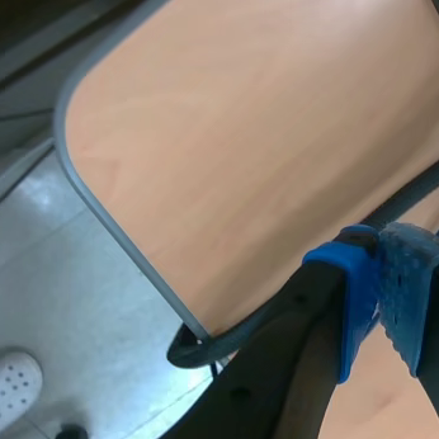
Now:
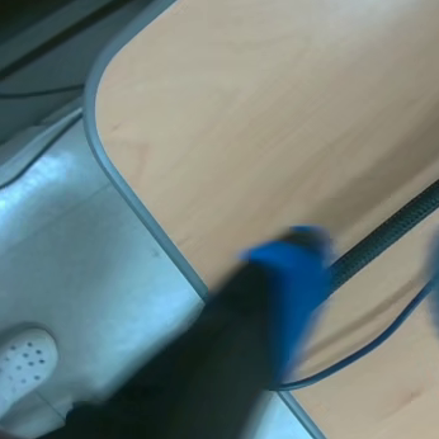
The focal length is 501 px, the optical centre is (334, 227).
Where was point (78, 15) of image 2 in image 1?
[53, 39]
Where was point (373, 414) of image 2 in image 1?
[349, 420]
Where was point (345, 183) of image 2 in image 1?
[312, 194]
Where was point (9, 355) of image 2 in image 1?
out of view
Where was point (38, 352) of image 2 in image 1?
[21, 375]
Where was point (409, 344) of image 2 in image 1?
[381, 350]
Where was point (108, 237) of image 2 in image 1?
[93, 257]
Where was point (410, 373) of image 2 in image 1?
[384, 379]
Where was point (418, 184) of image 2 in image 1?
[382, 194]
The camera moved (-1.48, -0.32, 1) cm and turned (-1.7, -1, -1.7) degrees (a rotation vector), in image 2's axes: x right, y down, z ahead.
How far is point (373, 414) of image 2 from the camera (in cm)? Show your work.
Same point in image 1: (349, 420)
Lens distortion: small
Without the rotation = (349, 420) rotated by (1.7, 1, 1.7) degrees = (352, 404)
Shift in x = 352 − 373 = -21 px
Pixels from centre = 352 − 334 = 18 px
Depth = (focal length × move right − pixels from centre × move ahead) / shift = (501 × (-1.48) − 18 × 1) / (-21) = (-741.48 − 18) / (-21) = -759.48 / (-21) = 36.2 cm
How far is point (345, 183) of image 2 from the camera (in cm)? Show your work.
Same point in image 1: (312, 194)
Lens distortion: small
Without the rotation = (312, 194) rotated by (1.7, 1, 1.7) degrees = (322, 179)
Shift in x = 322 − 345 = -23 px
Pixels from centre = 322 − 334 = -12 px
Depth = (focal length × move right − pixels from centre × move ahead) / shift = (501 × (-1.48) − (-12) × 1) / (-23) = (-741.48 − (-12)) / (-23) = -729.48 / (-23) = 31.7 cm
